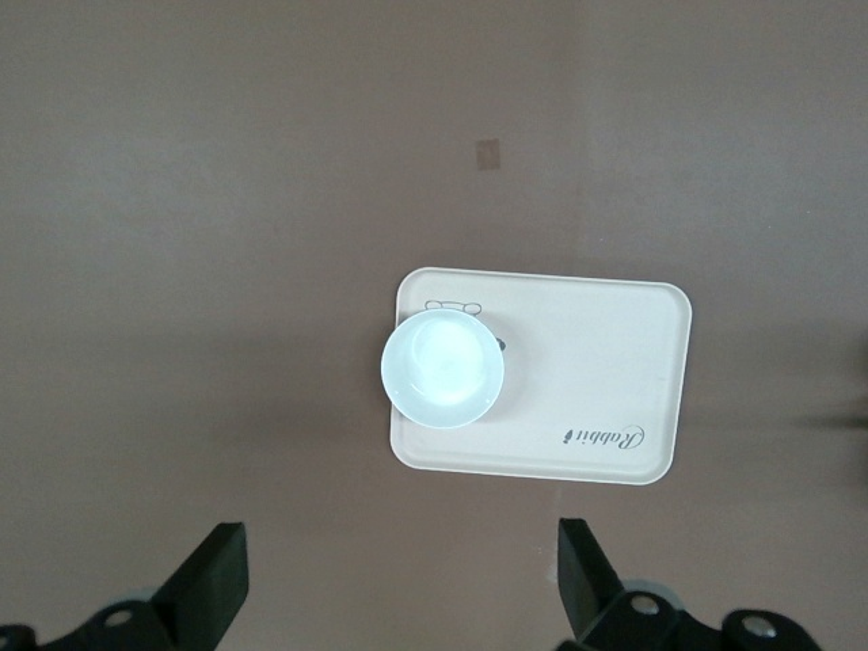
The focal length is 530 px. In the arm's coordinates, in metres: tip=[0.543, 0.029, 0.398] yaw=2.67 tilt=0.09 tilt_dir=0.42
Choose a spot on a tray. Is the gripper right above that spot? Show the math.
Tray: at (597, 393)
Going straight down, the gripper lands at: (449, 333)
Error right in the picture ~ 0.157 m
Error up in the picture ~ -0.072 m
Picture right, in the arm's axes = (cos(yaw), sin(yaw)) = (cos(2.67), sin(2.67)) = (-0.891, 0.454)
Picture up, in the arm's axes = (-sin(yaw), cos(yaw)) = (-0.454, -0.891)
Move = error right * picture right + error up * picture up = 0.157 * (-0.891, 0.454) + (-0.072) * (-0.454, -0.891) = (-0.107, 0.135) m
Target = tip + move = (0.543, 0.029) + (-0.107, 0.135) = (0.436, 0.164) m
Length of the move = sqrt((-0.107)**2 + 0.135**2) = 0.172 m
Lined up (within 0.02 m)? 0.172 >= 0.02, so no
